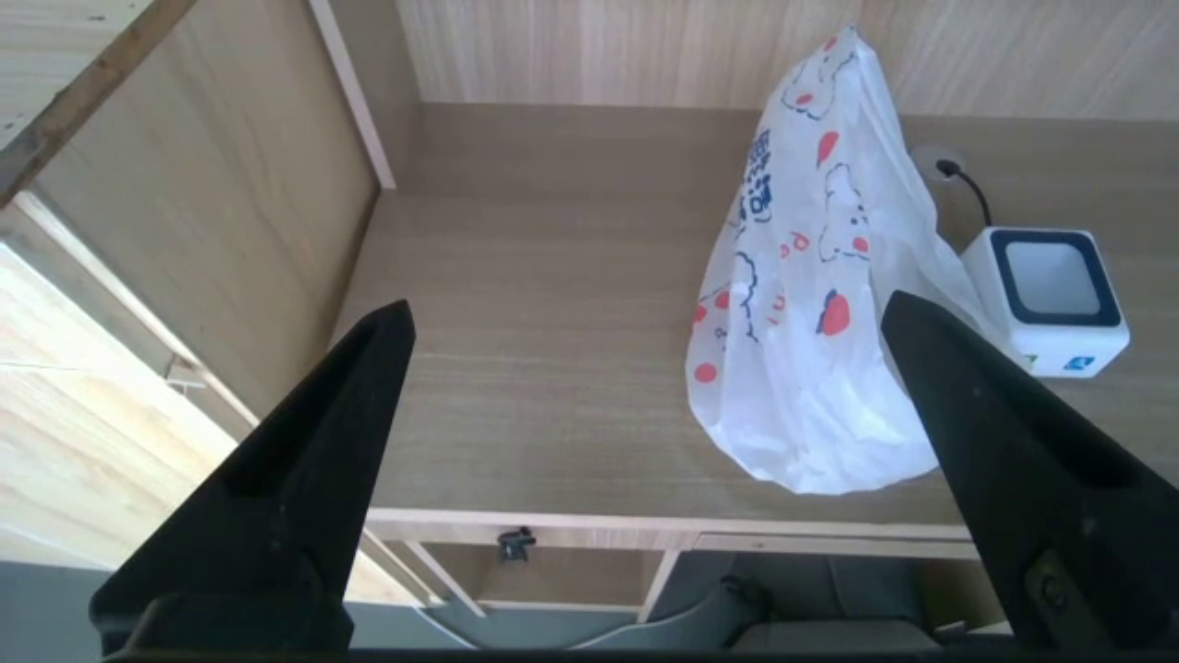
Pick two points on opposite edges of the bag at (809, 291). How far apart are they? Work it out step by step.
Real span ≈ 26.4 cm
Edge pixels: (750, 152), (891, 481)
Apparent span = √((891 - 750)² + (481 - 152)²) = 358 px
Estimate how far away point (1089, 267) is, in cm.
46.6
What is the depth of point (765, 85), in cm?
63.6
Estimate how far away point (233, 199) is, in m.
0.393
